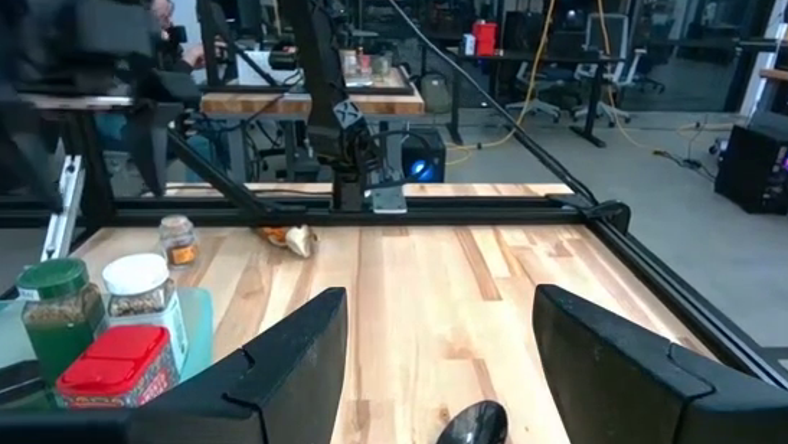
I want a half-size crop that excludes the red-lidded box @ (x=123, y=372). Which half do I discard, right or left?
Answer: left
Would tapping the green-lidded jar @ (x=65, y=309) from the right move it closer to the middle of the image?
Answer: no
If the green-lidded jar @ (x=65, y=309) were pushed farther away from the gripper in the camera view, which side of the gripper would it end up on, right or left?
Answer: left
